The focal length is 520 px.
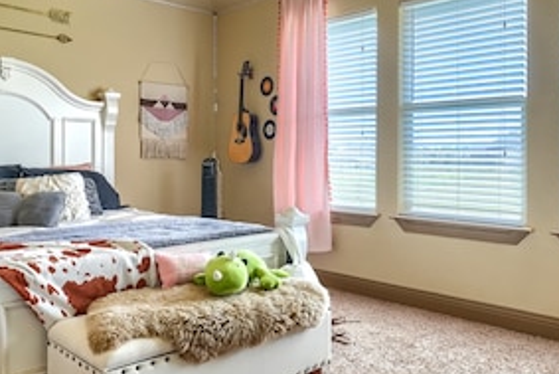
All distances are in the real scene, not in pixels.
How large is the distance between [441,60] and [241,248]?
1.84 m

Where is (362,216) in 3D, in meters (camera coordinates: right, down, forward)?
(0.61, 0.21, 3.80)

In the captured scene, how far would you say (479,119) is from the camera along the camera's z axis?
318cm

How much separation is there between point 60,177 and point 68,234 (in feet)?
2.75

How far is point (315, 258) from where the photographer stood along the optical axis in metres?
4.12

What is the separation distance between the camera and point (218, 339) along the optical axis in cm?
181

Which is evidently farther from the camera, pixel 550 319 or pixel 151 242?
pixel 550 319

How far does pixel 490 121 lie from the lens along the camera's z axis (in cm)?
313

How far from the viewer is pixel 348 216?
12.7ft

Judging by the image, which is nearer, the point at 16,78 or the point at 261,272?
the point at 261,272

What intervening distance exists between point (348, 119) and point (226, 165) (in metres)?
1.36

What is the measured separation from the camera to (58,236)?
2.48m

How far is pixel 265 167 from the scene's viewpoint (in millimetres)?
4465

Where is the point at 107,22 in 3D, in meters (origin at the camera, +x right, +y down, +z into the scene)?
(-1.38, -1.33, 4.17)

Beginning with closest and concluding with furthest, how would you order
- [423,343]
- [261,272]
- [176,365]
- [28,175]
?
[176,365]
[261,272]
[423,343]
[28,175]

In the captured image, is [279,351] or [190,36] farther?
[190,36]

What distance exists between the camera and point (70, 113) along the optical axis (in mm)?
3929

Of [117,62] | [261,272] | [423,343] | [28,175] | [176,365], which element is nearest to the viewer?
[176,365]

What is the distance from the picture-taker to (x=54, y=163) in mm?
3875

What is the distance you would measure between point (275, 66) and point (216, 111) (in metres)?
0.85

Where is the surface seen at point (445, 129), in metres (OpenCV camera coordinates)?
(1.09, -0.38, 3.36)

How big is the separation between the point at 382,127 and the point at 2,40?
9.04 feet

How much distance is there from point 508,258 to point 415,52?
1.46 m
